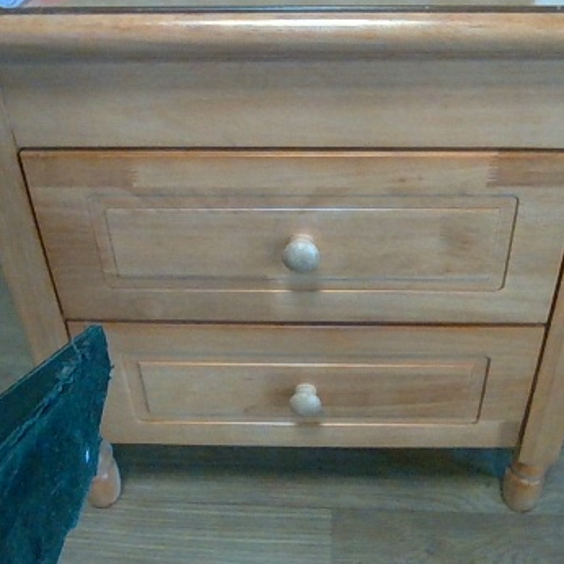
Pushing the drawer at (x=194, y=240) rightward: does that bring it nearer the image centre? yes
Splitting the photo down the middle, which half would be wrong to throw away if the part of the drawer at (x=194, y=240) is needed, right or left? left
